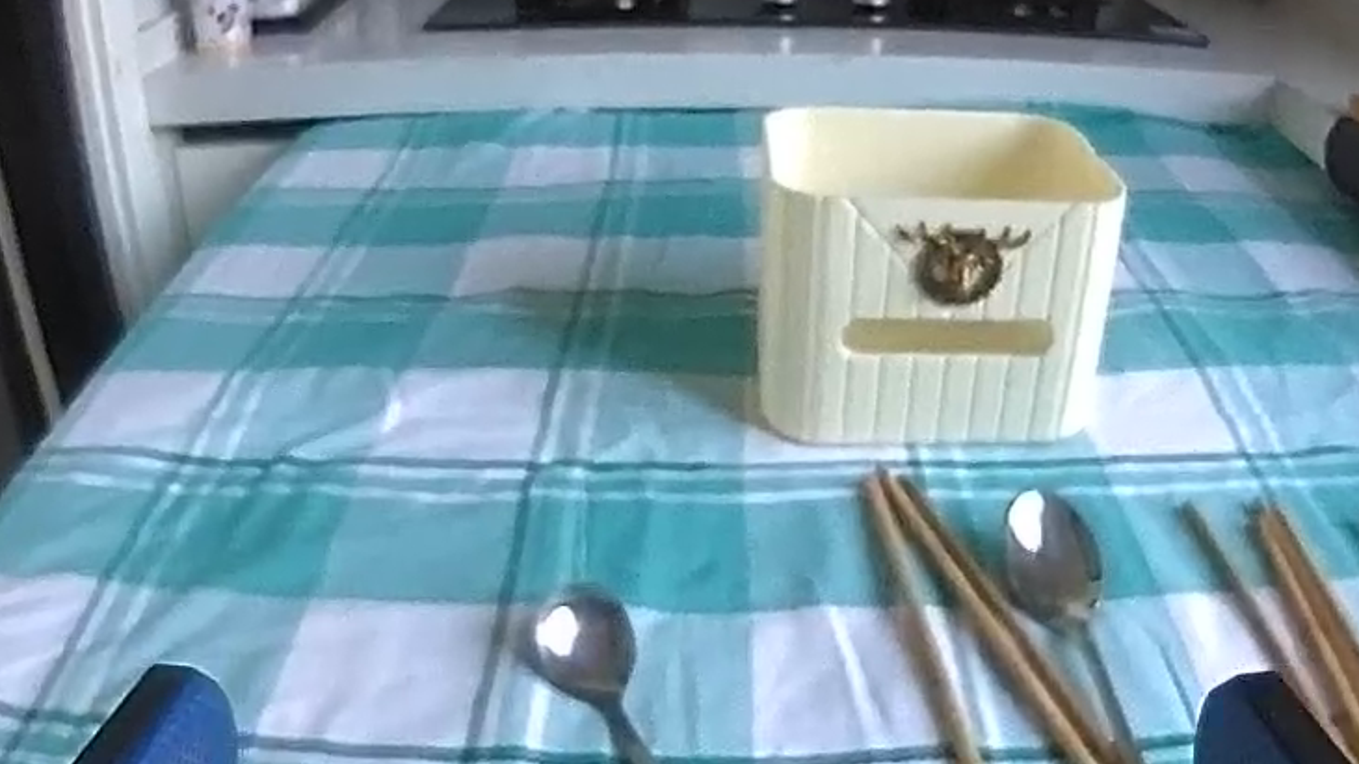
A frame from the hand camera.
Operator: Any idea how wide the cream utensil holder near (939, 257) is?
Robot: Approx. 0.159 meters
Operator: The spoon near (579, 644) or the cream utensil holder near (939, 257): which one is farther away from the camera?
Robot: The cream utensil holder
